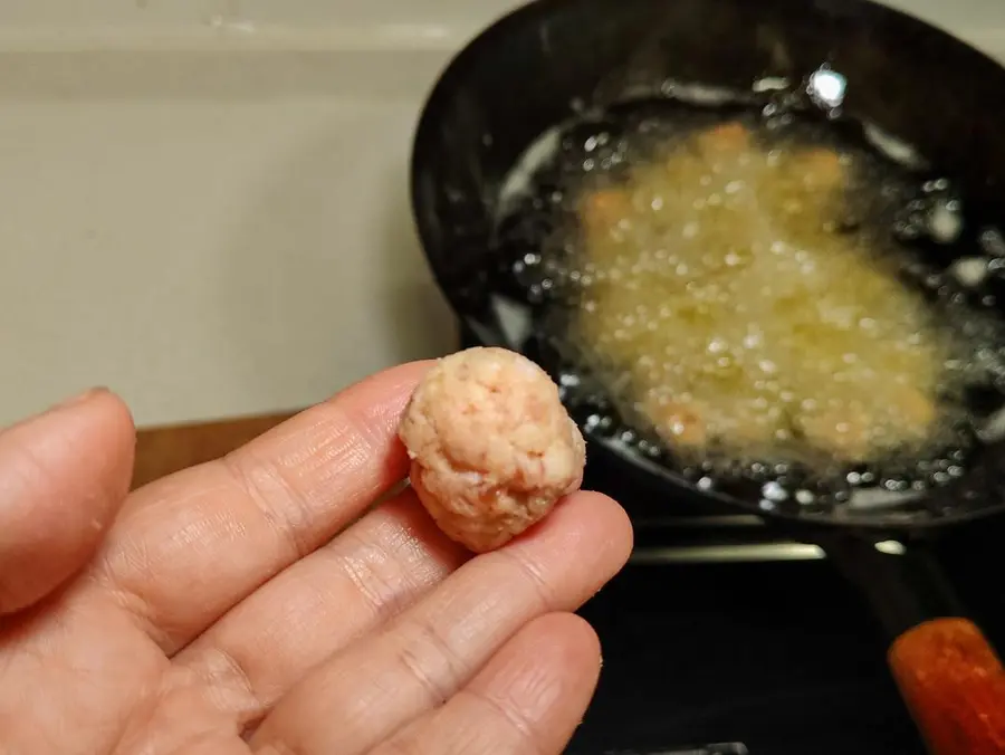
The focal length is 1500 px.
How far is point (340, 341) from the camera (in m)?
0.35
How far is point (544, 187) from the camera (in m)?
0.34
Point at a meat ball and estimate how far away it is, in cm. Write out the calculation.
Position in the image: (490, 446)
Opposite edges: (479, 347), (501, 544)
Size in the image = sqrt((501 - 479)^2 + (544 - 347)^2) = 198 px
Actual size ≈ 3.2 cm
Distance from the camera = focal length * actual size / size in the image = 1500 * 3.2 / 198 = 24.2 cm
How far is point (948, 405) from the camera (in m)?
0.31
